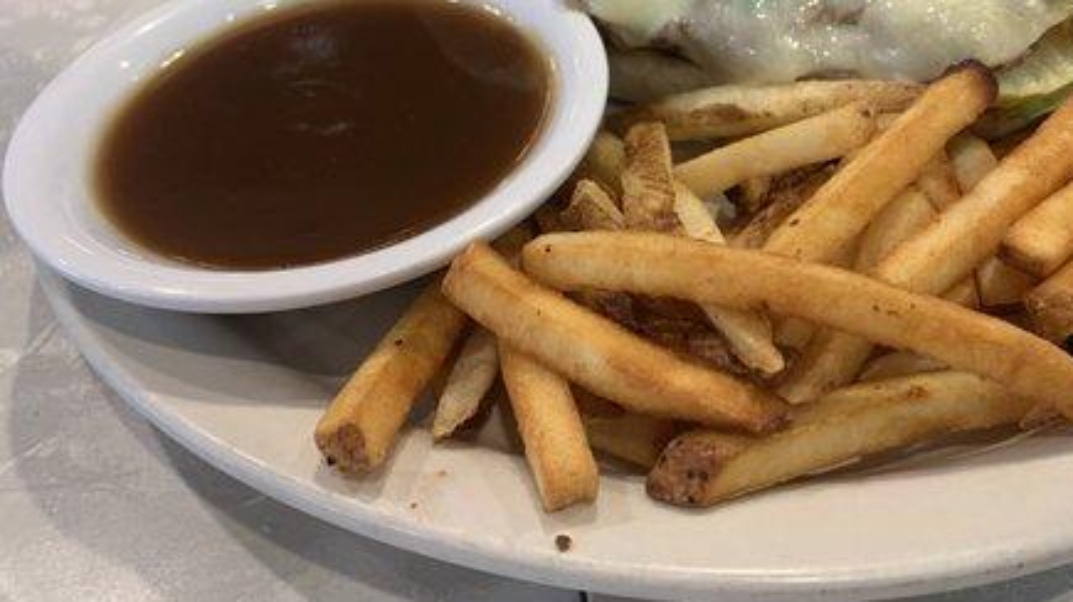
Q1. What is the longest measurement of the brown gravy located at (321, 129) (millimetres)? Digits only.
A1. 88

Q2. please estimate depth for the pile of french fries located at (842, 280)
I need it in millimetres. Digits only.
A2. 286

